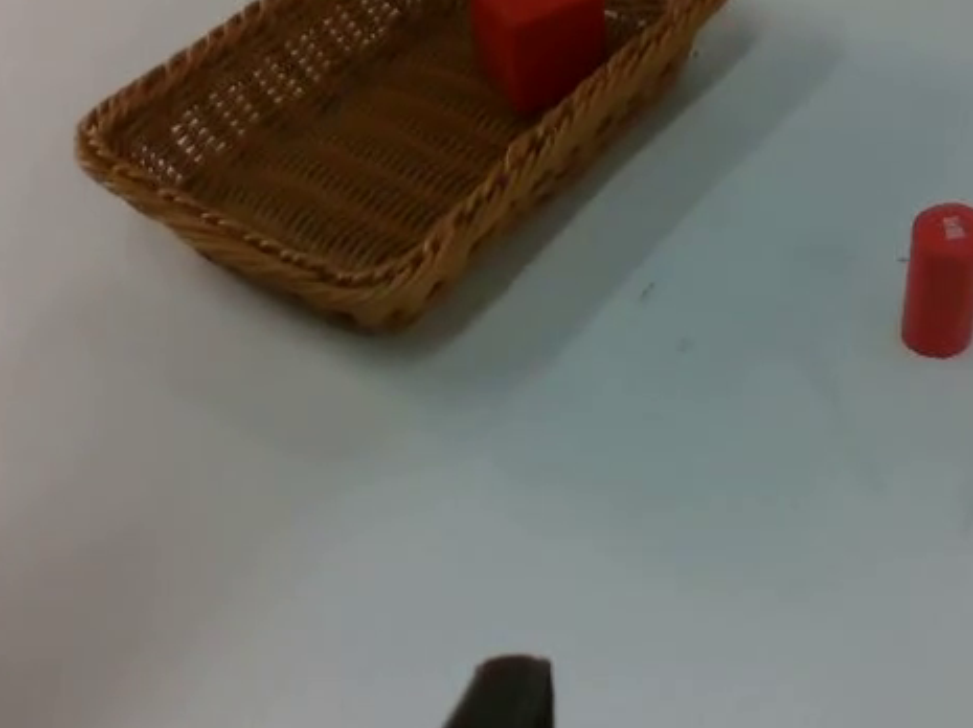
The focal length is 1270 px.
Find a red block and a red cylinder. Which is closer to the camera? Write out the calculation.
Red block: pixel (536, 7), depth: about 60.6 cm
Red cylinder: pixel (951, 235), depth: about 48.5 cm
Depths: 48.5 < 60.6
Closer: red cylinder
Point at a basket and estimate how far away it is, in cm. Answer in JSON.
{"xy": [327, 143], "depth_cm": 64.2}
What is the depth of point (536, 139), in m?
0.553
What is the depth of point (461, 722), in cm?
10.1
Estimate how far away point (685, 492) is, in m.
0.492
